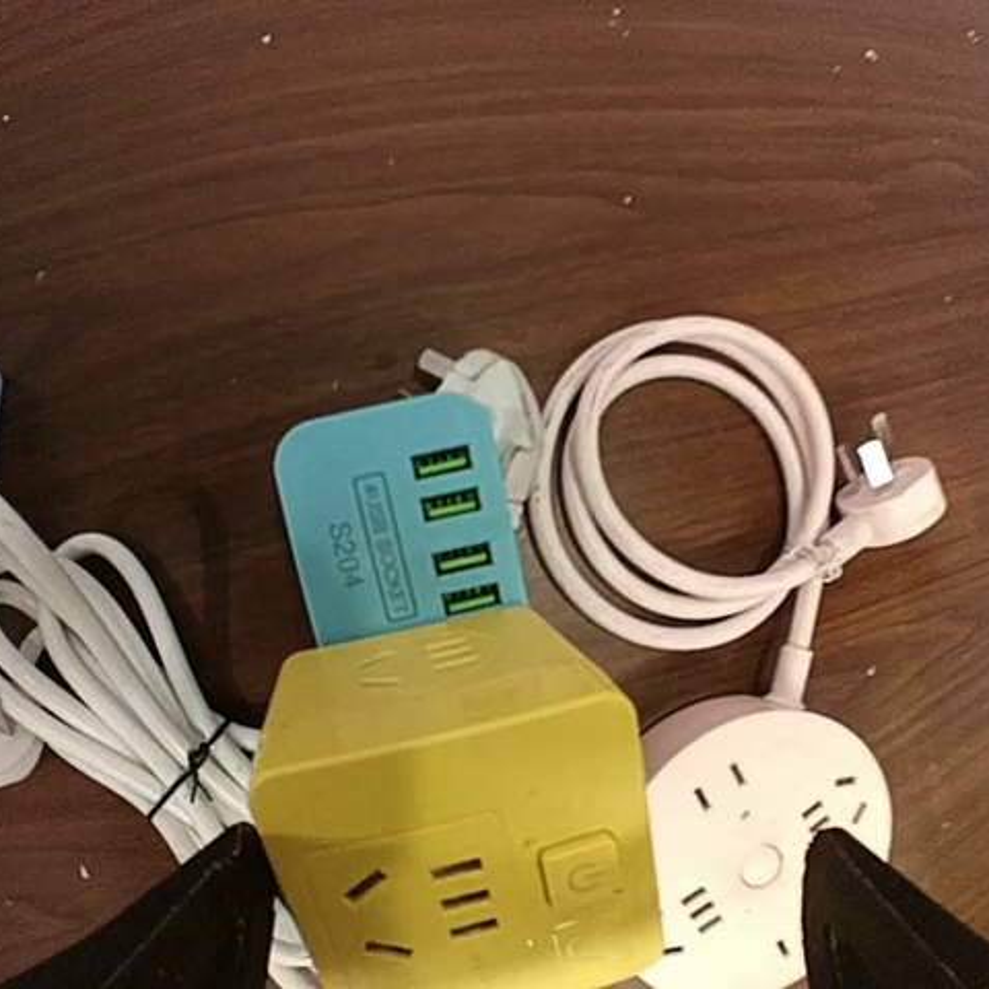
**Suppose you skip the cube at <544, 938> except when it is farther from the camera than the teal USB power strip. Do you skip the cube at <544, 938>?**
Yes

**If the teal USB power strip were put where the cube at <544, 938> is and the cube at <544, 938> where the teal USB power strip is, would the cube at <544, 938> be moving toward the camera?**
No

